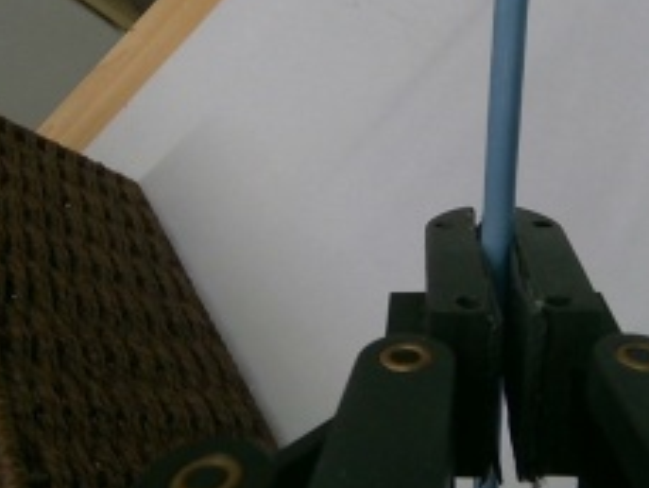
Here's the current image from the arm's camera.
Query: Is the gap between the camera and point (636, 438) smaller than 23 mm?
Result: no
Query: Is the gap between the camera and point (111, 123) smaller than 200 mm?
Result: no
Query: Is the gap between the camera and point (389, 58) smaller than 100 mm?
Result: no
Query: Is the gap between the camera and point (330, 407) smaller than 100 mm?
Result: no
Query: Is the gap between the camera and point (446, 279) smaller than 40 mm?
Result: no
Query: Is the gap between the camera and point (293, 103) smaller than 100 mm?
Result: no
